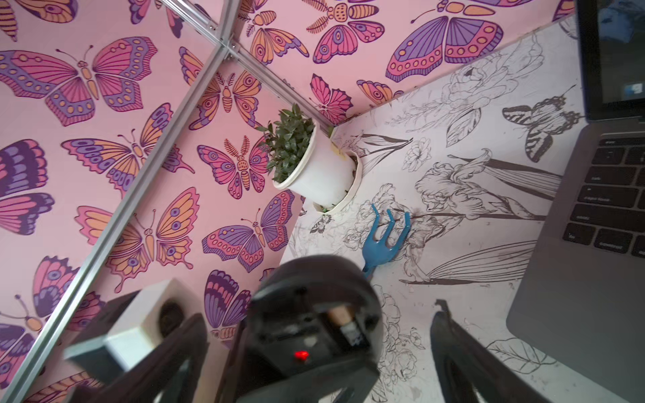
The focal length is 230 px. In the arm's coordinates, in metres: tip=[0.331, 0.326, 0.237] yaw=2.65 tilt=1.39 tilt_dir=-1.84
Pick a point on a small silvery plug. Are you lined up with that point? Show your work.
Small silvery plug: pixel (351, 329)
Where the gripper would land, going straight down: (318, 326)
Gap right in the picture ≈ 0.007 m
Gap up in the picture ≈ 0.000 m
Picture right, in the arm's axes = (cos(yaw), sin(yaw)) = (cos(2.65), sin(2.65)) = (-0.882, 0.472)
Picture up, in the arm's axes = (-sin(yaw), cos(yaw)) = (-0.472, -0.882)
Move = gap right × picture right + gap up × picture up = 0.007 × (-0.882, 0.472) + 0.000 × (-0.472, -0.882) = (-0.006, 0.003) m
Target = tip + move = (0.331, 0.326) + (-0.006, 0.003) = (0.325, 0.329) m
Length of the move = √((-0.006)² + 0.003²) = 0.007 m
Lined up (within 0.02 m)? 0.007 < 0.02, so yes
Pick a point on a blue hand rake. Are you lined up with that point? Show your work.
Blue hand rake: pixel (384, 237)
Where the gripper would land, going straight down: (318, 326)
Gap right in the picture ≈ -0.087 m, after correcting for the viewing angle (in raw pixels, the point is right of the landing spot)
Gap up in the picture ≈ 0.201 m
Picture right, in the arm's axes = (cos(yaw), sin(yaw)) = (cos(2.65), sin(2.65)) = (-0.882, 0.472)
Picture up, in the arm's axes = (-sin(yaw), cos(yaw)) = (-0.472, -0.882)
Move = gap right × picture right + gap up × picture up = -0.087 × (-0.882, 0.472) + 0.201 × (-0.472, -0.882) = (-0.018, -0.218) m
Target = tip + move = (0.331, 0.326) + (-0.018, -0.218) = (0.313, 0.108) m
Length of the move = √((-0.018)² + (-0.218)²) = 0.219 m
Lined up (within 0.02 m)? 0.219 ≥ 0.02, so no
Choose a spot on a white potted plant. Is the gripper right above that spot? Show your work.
White potted plant: pixel (307, 163)
Where the gripper would land, going straight down: (318, 326)
Gap right in the picture ≈ -0.137 m
Gap up in the picture ≈ 0.338 m
Picture right, in the arm's axes = (cos(yaw), sin(yaw)) = (cos(2.65), sin(2.65)) = (-0.882, 0.472)
Picture up, in the arm's axes = (-sin(yaw), cos(yaw)) = (-0.472, -0.882)
Move = gap right × picture right + gap up × picture up = -0.137 × (-0.882, 0.472) + 0.338 × (-0.472, -0.882) = (-0.039, -0.363) m
Target = tip + move = (0.331, 0.326) + (-0.039, -0.363) = (0.292, -0.037) m
Length of the move = √((-0.039)² + (-0.363)²) = 0.365 m
Lined up (within 0.02 m)? 0.365 ≥ 0.02, so no
